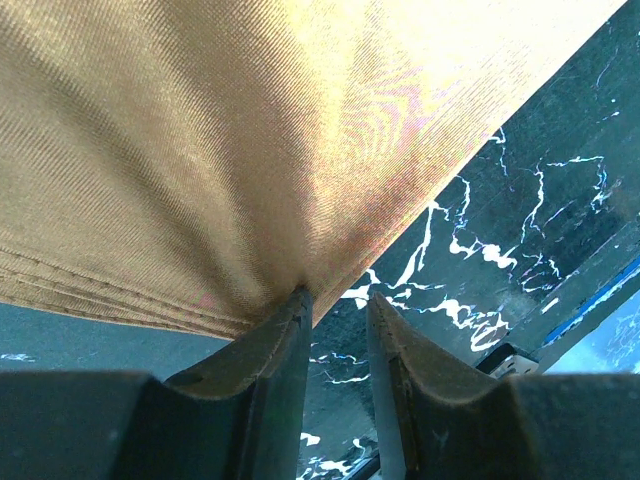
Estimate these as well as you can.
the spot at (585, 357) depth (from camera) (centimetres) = 39.4
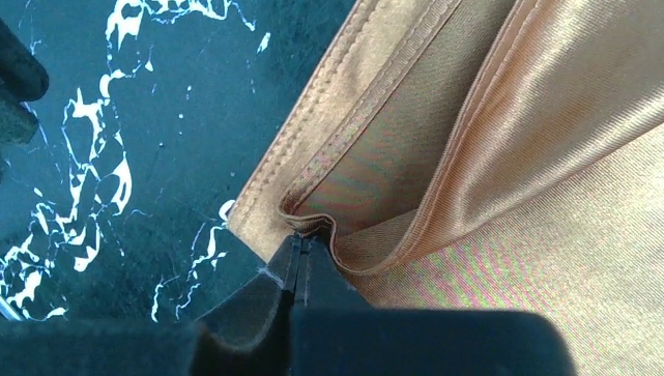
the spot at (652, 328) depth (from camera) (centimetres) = 13.0
